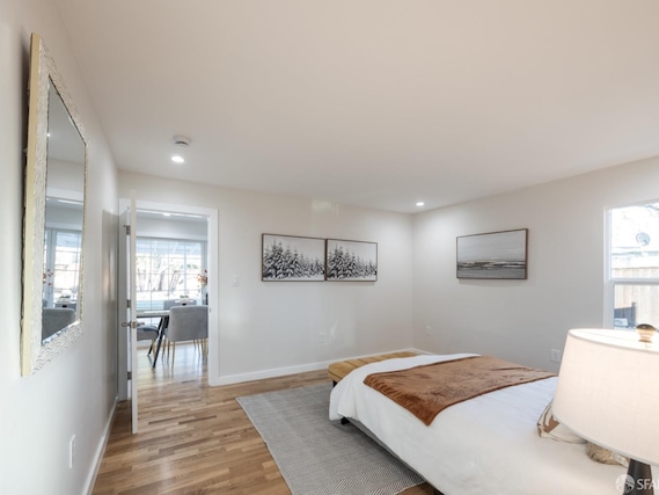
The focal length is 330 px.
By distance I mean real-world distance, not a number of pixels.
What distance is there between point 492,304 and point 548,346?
0.78 metres

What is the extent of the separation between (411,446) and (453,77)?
2147mm

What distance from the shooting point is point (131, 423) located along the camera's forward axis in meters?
2.87

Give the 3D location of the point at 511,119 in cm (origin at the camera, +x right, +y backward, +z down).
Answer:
(123, -228, -87)

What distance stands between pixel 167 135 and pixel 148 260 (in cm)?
512

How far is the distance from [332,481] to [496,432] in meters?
1.09

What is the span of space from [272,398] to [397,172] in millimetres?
2686

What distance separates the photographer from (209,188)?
12.9ft

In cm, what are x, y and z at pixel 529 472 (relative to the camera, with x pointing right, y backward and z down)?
(86, -145, 97)

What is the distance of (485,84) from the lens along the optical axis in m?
1.87

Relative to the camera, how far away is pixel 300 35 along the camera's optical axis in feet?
4.92

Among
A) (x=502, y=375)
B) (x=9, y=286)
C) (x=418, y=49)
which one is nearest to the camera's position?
(x=9, y=286)

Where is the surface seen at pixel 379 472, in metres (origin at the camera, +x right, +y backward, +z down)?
(0.33, -2.24, 1.51)

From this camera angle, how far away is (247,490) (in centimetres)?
203

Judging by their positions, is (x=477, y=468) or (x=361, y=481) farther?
(x=361, y=481)

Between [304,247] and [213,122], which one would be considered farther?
[304,247]

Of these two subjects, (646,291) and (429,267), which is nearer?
(646,291)

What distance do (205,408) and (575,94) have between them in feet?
12.5

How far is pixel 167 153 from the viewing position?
295 centimetres

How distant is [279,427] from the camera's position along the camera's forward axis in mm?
2834

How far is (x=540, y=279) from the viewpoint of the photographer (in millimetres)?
3783

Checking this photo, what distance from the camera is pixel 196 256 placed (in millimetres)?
7348

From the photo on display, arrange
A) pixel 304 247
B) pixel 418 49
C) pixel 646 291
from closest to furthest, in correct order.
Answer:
pixel 418 49, pixel 646 291, pixel 304 247
